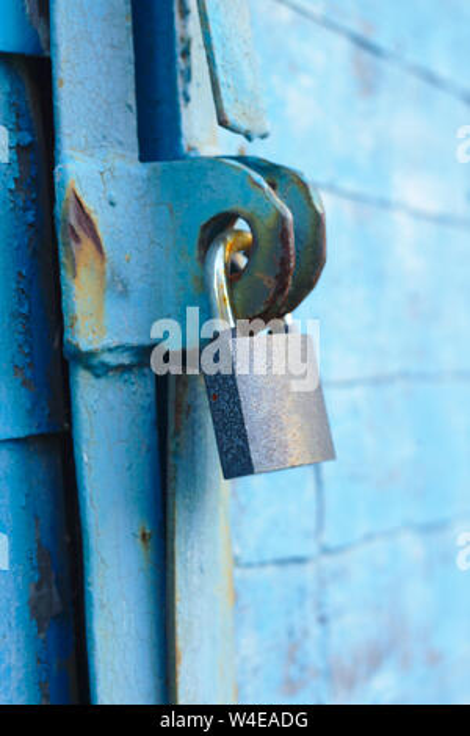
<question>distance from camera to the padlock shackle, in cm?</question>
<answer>38.4cm</answer>
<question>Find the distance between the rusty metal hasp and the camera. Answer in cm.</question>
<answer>39.2cm</answer>
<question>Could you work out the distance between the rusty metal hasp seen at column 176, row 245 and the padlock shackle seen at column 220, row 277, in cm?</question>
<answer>1.8cm</answer>
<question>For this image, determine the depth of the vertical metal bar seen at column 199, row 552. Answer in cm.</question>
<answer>40.9cm</answer>
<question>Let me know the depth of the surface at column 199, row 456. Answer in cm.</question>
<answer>40.7cm</answer>
